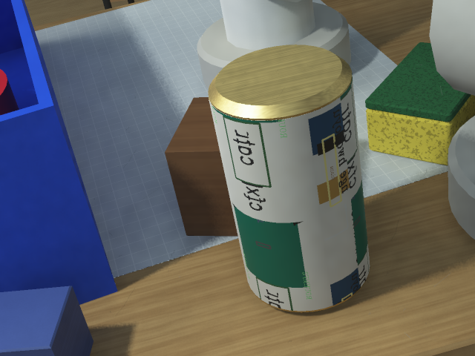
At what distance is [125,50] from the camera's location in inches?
27.77

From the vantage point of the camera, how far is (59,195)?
0.39 meters

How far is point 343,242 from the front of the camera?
369mm

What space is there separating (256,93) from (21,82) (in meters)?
0.40

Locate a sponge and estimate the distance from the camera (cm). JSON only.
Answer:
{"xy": [416, 110], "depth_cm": 46.3}

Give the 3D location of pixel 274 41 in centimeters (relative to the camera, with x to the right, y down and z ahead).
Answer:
(2.7, -10.2, 57.0)

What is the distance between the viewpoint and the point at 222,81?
1.150 ft

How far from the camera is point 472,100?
47.9 centimetres

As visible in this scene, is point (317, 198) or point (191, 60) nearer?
point (317, 198)

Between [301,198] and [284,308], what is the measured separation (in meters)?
0.07

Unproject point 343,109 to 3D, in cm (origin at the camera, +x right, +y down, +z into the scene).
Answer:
(4.6, -3.0, 33.5)

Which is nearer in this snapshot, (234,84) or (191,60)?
(234,84)

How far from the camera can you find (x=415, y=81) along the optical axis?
490mm

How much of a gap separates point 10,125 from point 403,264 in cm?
21.3

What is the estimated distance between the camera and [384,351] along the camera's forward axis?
14.27 inches

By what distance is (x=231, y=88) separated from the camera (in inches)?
13.50

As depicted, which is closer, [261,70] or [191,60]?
[261,70]

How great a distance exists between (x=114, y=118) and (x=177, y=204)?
13.9 centimetres
